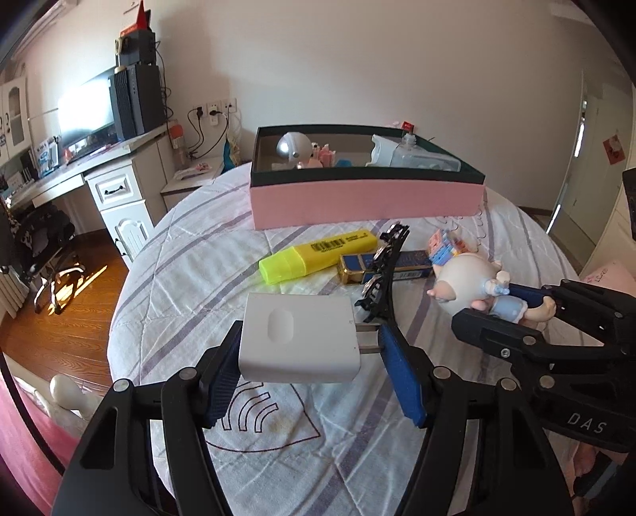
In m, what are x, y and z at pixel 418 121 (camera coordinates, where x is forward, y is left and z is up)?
(1.293, -0.689, 0.909)

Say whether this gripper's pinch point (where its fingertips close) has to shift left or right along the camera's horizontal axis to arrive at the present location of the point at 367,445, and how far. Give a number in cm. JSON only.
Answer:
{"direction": "right", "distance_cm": 2.8}

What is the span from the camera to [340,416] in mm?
108

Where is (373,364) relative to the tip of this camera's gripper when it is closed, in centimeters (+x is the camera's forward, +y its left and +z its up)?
(0.1, -3.6, -2.6)

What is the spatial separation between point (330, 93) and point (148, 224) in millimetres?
1181

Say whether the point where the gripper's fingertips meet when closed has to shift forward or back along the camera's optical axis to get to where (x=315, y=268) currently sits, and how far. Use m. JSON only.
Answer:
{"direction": "forward", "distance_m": 0.056}

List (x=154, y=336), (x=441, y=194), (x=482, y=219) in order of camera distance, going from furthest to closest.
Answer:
1. (x=482, y=219)
2. (x=441, y=194)
3. (x=154, y=336)

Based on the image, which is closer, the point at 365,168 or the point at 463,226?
the point at 365,168

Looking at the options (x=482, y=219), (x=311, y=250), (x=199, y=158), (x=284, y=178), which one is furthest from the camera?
(x=199, y=158)

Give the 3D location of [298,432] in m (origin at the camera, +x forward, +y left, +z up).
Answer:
(0.102, 0.007, -0.086)

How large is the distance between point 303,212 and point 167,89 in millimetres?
1420

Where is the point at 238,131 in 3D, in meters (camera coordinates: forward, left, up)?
(1.216, 0.420, 0.744)

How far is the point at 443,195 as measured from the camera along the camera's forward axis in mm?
248

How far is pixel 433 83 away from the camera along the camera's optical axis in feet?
3.676

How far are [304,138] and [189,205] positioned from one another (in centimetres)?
16.6

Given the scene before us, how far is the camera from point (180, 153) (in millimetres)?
1116

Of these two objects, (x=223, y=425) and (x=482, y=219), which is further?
(x=482, y=219)

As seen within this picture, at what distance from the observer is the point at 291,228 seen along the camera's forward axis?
9.45 inches

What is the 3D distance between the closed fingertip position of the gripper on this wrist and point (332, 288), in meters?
0.053

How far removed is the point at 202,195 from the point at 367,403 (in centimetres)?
30.1

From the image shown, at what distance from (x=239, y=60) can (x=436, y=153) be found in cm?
128.2

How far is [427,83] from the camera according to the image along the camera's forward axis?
3.675 feet

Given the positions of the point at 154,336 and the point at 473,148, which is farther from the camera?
the point at 473,148

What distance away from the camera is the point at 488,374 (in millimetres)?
118

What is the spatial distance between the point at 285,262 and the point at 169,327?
9.8 cm

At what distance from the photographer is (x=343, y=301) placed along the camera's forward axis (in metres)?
0.110

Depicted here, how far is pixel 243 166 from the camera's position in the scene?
1.217 ft
